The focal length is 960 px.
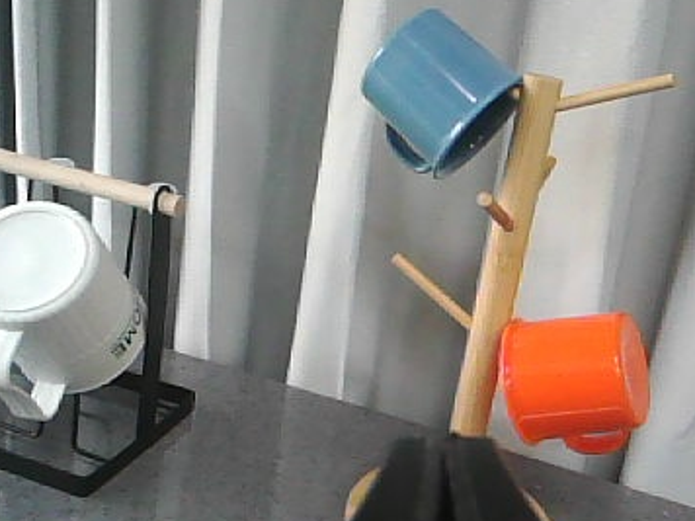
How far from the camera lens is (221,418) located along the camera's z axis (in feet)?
2.319

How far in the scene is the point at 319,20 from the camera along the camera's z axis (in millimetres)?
714

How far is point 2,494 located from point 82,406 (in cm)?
10.6

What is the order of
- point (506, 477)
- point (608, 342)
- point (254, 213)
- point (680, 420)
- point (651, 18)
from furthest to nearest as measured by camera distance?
point (254, 213) > point (680, 420) > point (651, 18) > point (608, 342) > point (506, 477)

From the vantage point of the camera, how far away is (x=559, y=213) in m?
0.648

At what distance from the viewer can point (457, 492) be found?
95mm

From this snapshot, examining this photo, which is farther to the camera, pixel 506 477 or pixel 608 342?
pixel 608 342

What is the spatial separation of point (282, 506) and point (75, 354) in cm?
15.9

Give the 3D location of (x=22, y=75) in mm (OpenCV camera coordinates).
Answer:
(-247, -142, 772)

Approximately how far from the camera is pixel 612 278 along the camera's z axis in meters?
0.648

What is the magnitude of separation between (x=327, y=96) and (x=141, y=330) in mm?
229

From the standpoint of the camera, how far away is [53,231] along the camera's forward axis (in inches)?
21.73

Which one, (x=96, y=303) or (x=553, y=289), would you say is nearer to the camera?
(x=96, y=303)

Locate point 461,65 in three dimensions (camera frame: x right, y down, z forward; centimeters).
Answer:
(6.2, -10.6, 51.9)

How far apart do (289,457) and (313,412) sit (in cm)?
6.8

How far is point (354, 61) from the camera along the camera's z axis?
67.1 centimetres

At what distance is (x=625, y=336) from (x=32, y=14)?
50.6 centimetres

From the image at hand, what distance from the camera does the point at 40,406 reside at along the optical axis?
57.8 centimetres

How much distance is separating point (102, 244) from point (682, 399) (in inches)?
15.49

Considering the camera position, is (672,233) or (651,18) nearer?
(651,18)

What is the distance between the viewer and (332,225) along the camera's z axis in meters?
0.723

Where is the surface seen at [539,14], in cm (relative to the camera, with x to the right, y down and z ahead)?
(13.0, -16.7, 64.7)

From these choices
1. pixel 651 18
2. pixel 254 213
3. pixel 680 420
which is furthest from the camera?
pixel 254 213
